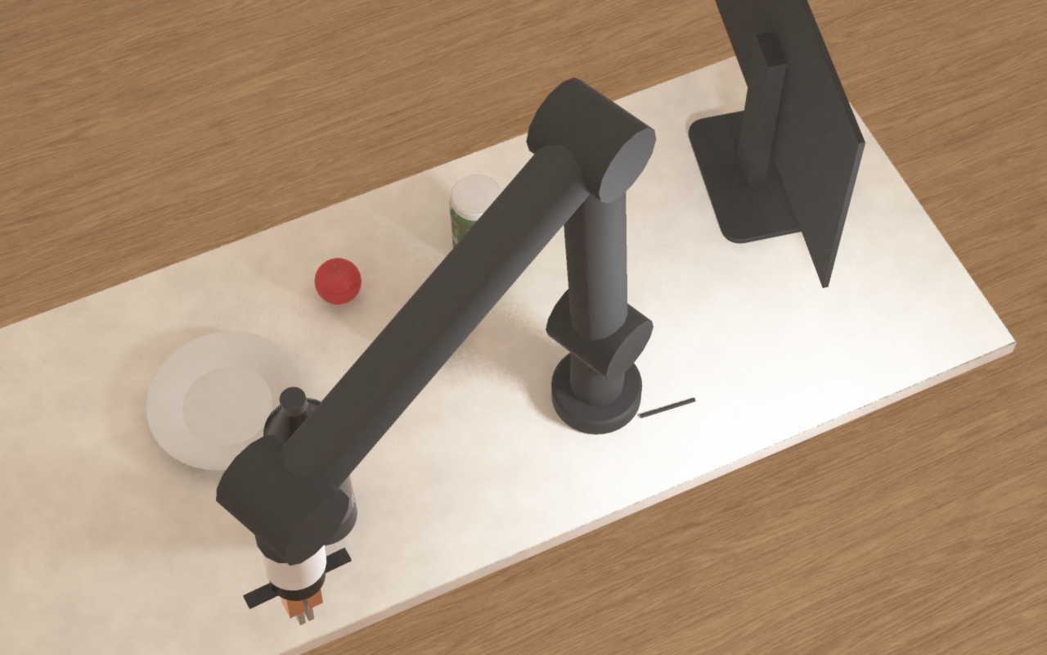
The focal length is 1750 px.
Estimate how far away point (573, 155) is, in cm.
176.6
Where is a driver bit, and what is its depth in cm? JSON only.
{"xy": [667, 408], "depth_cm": 230.5}
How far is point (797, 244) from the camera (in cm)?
244.2
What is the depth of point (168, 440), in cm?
227.7
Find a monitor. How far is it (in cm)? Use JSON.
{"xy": [781, 134], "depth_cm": 234.7}
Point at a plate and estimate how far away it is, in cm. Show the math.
Pixel: (217, 396)
Endpoints: (166, 450), (267, 339)
Size in pixels = √((267 - 166)² + (450 - 339)²) = 150 px
Actual size ≈ 20.3 cm
Distance from the camera = focal length · actual size / size in pixels = 1750 · 20.3 / 150 = 236.8 cm
